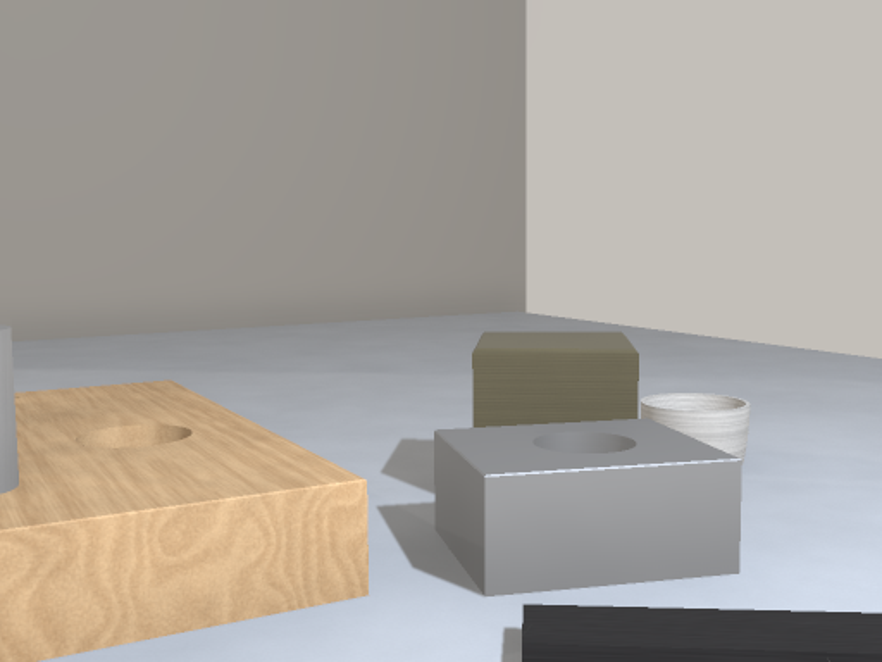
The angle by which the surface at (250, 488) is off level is 2°.
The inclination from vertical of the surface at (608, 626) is 90°.
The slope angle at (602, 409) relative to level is 90°.
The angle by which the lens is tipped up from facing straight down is 84°.
